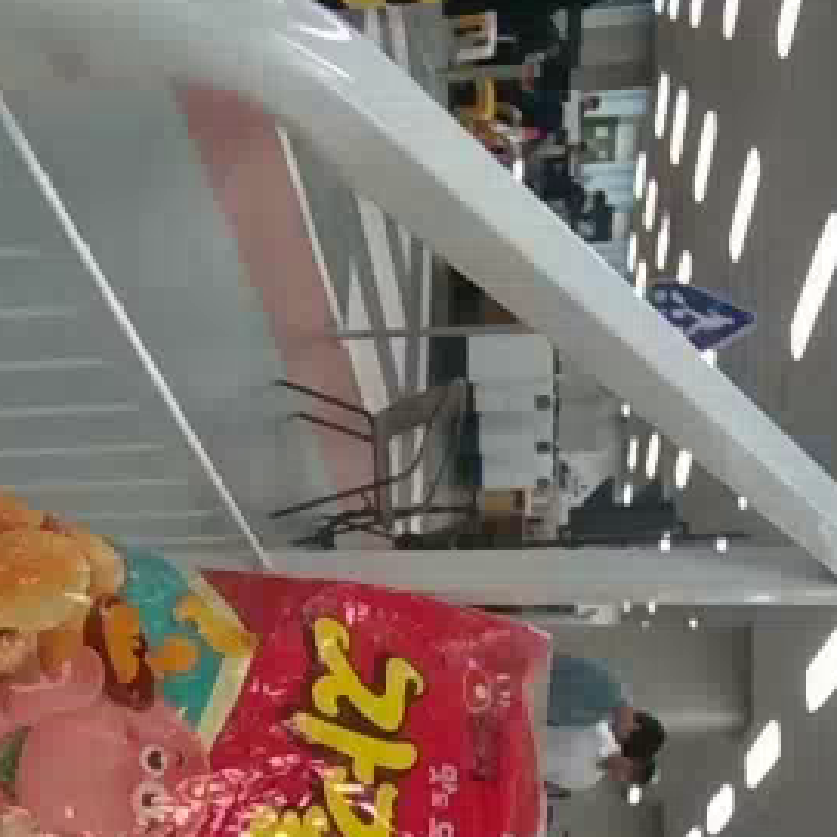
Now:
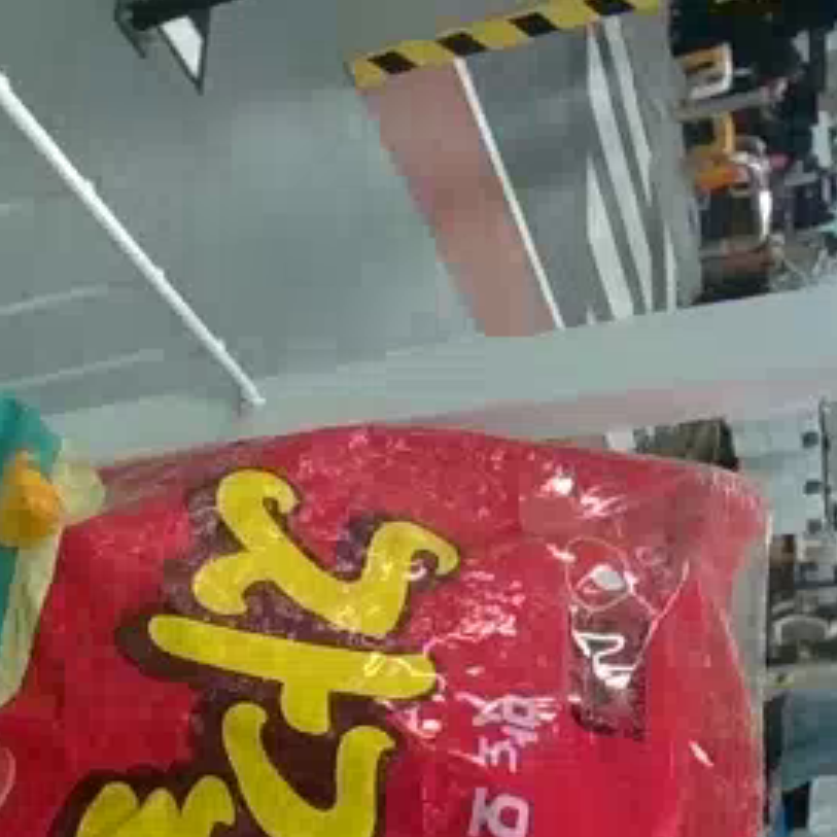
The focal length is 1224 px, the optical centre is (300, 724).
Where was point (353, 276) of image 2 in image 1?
[139, 220]
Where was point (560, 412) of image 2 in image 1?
[444, 595]
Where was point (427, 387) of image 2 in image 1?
[371, 573]
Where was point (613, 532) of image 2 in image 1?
[486, 665]
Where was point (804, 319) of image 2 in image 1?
[574, 566]
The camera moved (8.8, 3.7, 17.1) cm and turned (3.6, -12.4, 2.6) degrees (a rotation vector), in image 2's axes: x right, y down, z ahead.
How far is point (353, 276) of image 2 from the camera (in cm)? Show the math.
In image 1: (139, 220)
Lens distortion: small
Corrected for the turn = (139, 220) rotated by (-3.6, 12.4, -2.6) degrees = (385, 313)
Parallax in y = 313 - 276 = 37 px
Pixels from centre = 313 - 724 = -411 px
Depth = (focal length * move down - pixels from centre * move ahead) / parallax = (1224 * 3.7 - (-411) * 17.1) / 37 = (4528.8 - (-7028.1)) / 37 = 11556.9 / 37 = 312.3 cm
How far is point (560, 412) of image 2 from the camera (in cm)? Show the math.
In image 1: (444, 595)
Lens distortion: small
Corrected for the turn = (444, 595) rotated by (-3.6, 12.4, -2.6) degrees = (718, 655)
Parallax in y = 655 - 412 = 243 px
Pixels from centre = 655 - 724 = -69 px
Depth = (focal length * move down - pixels from centre * move ahead) / parallax = (1224 * 3.7 - (-69) * 17.1) / 243 = (4528.8 - (-1179.9)) / 243 = 5708.7 / 243 = 23.5 cm
